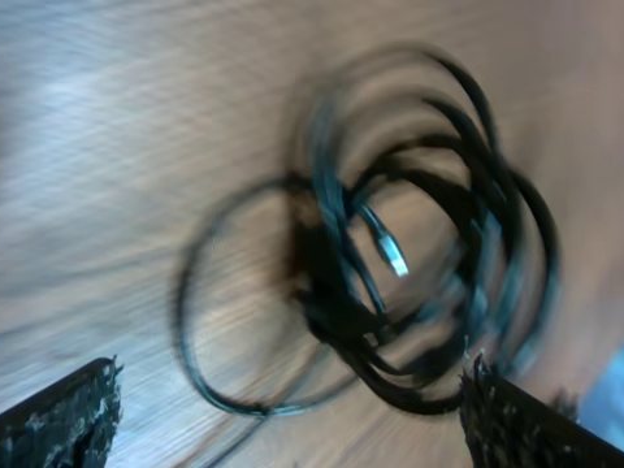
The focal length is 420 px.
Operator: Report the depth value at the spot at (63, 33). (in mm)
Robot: roughly 132 mm
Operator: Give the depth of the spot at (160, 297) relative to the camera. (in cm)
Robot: roughly 17.1 cm
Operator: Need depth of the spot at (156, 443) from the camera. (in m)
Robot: roughly 0.183 m
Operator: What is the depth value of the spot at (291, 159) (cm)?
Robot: roughly 19.9 cm
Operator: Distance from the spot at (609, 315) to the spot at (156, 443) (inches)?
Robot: roughly 24.0 in
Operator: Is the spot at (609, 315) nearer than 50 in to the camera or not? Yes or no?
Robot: yes
